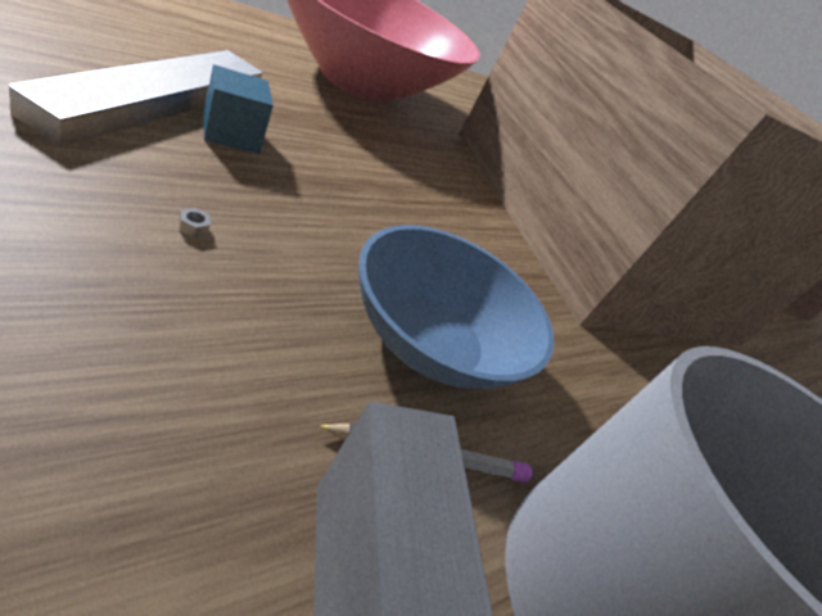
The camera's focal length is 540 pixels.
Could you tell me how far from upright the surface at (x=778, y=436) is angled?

0°

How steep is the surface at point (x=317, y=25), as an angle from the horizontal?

55°

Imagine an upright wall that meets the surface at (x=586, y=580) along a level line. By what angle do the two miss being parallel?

0°

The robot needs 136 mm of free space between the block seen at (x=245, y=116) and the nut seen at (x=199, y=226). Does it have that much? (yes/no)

no

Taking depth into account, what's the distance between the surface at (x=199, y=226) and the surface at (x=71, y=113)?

84 mm

